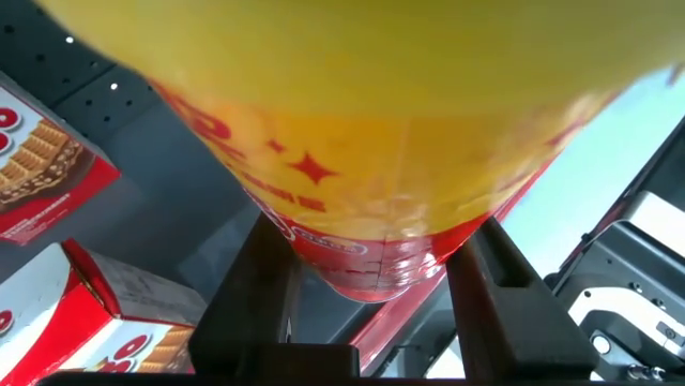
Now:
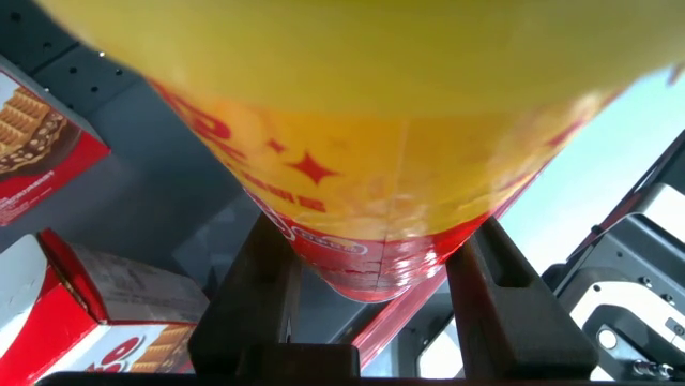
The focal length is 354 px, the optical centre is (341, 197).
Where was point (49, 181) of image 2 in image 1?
[65, 203]
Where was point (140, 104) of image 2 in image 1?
[149, 131]
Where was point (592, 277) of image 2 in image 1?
[583, 283]
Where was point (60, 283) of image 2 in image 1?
[81, 283]
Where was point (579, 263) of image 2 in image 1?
[570, 270]
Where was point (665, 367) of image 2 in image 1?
[657, 370]
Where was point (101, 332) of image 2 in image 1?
[115, 326]
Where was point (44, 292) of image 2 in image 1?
[67, 291]
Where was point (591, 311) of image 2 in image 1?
[583, 317]
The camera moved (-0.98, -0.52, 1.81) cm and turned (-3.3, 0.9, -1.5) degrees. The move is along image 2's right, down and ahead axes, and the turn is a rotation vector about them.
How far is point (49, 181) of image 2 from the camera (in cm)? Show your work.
In image 1: (65, 203)
Lens distortion: small
With the camera's turn undone = (65, 203) rotated by (3.3, -0.9, 1.5) degrees = (56, 175)
Disparity in x = 56 - 49 = 7 px, too small to triangulate
Depth by eye ~ 26.2 cm
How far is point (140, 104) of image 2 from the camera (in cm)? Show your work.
In image 1: (149, 131)
Lens distortion: small
With the camera's turn undone = (149, 131) rotated by (3.3, -0.9, 1.5) degrees = (141, 104)
Disparity in x = 141 - 140 = 1 px, too small to triangulate
Depth by eye ~ 29.8 cm
